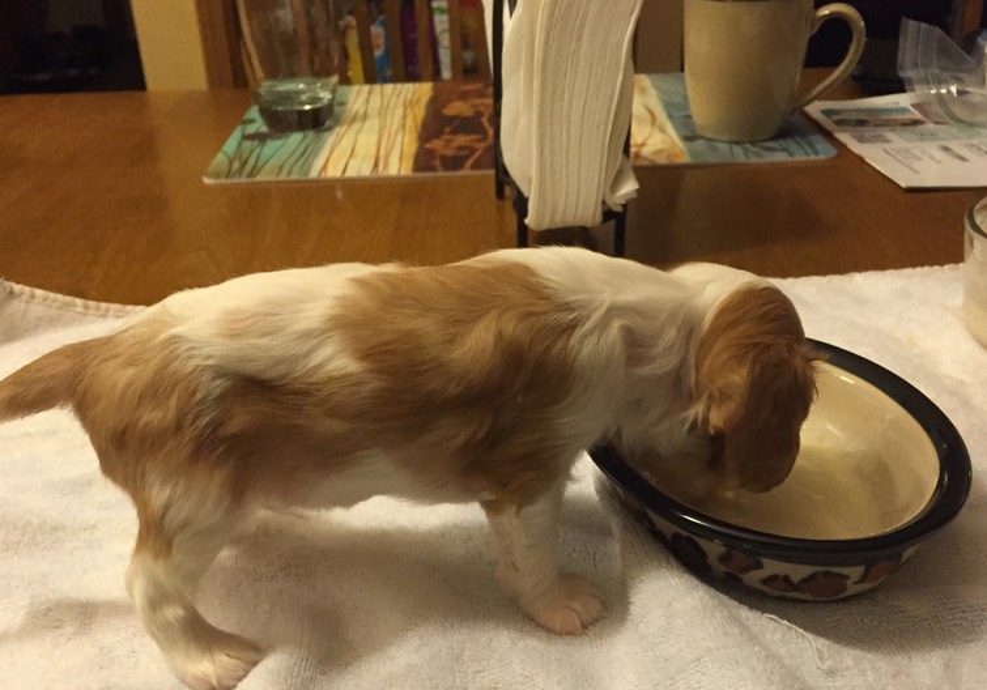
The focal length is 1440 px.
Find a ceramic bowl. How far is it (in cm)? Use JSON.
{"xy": [825, 495], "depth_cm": 63.6}
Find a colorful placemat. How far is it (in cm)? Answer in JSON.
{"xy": [471, 131], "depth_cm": 98.1}
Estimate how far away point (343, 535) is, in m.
0.634
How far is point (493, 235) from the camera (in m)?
0.823
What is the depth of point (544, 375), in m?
0.550
